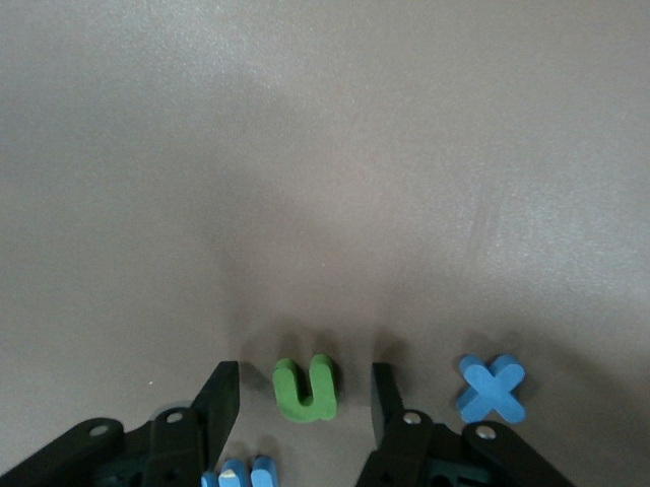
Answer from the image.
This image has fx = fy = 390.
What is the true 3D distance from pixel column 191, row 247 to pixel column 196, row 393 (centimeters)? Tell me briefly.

Looks like 6.1 cm.

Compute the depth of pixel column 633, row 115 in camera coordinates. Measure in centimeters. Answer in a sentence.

It's about 13.4 cm away.

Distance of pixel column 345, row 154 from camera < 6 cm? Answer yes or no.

no

